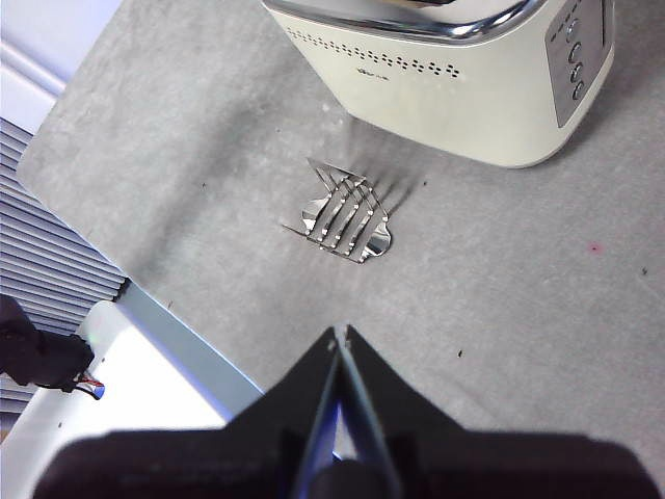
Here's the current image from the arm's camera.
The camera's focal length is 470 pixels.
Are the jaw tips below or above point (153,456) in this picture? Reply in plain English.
In the picture, the jaw tips are above point (153,456).
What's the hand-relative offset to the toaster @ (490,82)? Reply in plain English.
About 9.7 cm right, 6.2 cm up and 21.8 cm forward.
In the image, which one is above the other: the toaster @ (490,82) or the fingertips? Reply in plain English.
In the image, the toaster @ (490,82) is above the fingertips.
